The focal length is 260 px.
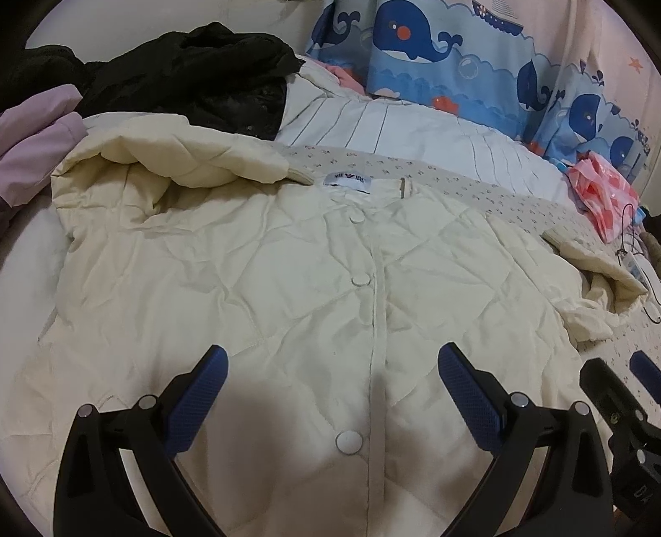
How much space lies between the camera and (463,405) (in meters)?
0.082

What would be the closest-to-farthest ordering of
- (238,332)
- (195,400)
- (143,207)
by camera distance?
(195,400)
(238,332)
(143,207)

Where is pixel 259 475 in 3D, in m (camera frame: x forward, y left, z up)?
(0.105, 0.040, -0.113)

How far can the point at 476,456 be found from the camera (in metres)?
0.117

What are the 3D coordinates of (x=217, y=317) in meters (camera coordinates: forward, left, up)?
(0.163, 0.077, -0.033)

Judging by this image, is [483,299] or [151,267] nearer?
[151,267]

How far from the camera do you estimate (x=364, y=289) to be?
0.210 m

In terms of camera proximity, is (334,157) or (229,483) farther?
(334,157)

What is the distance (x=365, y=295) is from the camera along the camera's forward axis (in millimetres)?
204

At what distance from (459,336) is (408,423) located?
0.276ft

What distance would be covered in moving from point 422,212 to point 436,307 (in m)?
0.152

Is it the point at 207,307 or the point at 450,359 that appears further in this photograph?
the point at 207,307

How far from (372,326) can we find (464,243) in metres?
0.171

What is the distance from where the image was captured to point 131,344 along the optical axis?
0.420 feet

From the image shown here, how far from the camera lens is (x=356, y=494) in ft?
0.333

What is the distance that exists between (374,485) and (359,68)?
1009mm

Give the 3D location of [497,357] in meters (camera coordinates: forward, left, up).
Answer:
(0.170, -0.136, -0.072)

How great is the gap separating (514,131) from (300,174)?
93.6 centimetres

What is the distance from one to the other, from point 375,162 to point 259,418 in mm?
443

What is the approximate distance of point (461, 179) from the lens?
45.8 cm

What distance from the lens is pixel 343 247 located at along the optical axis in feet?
0.797

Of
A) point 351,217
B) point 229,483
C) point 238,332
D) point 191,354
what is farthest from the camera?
point 351,217

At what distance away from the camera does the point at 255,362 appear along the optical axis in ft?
0.497
